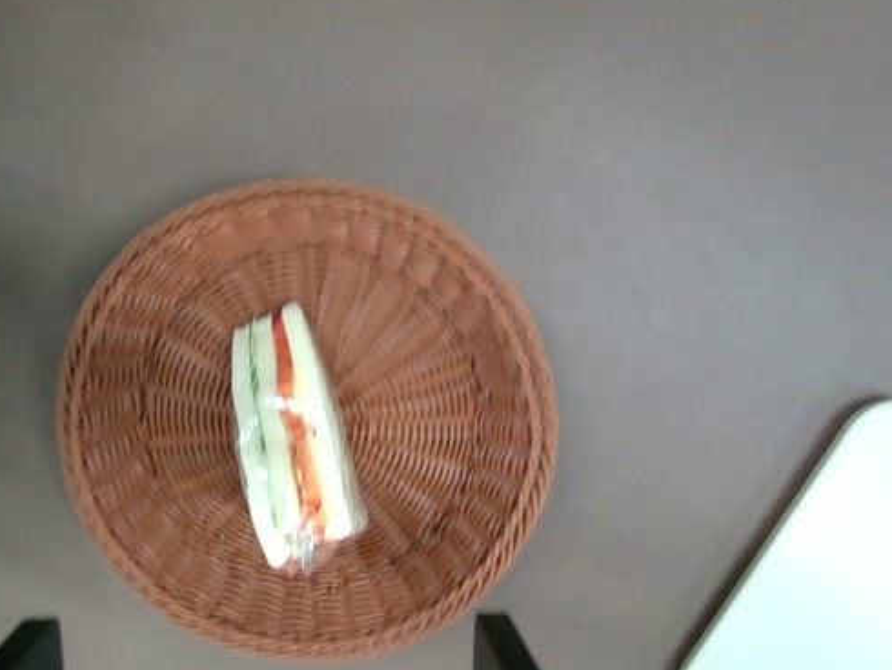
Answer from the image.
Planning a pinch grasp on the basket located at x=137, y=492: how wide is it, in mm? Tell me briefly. The span of the basket located at x=137, y=492 from edge to edge is 300 mm.
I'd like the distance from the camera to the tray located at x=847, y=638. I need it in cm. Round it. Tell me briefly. From the lens, the tray located at x=847, y=638 is about 50 cm away.
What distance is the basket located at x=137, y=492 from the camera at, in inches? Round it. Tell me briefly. Relative to the camera, the basket located at x=137, y=492 sits at a depth of 18 in.
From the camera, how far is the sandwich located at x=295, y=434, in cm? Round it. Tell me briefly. Measured from the camera, the sandwich located at x=295, y=434 is 38 cm away.
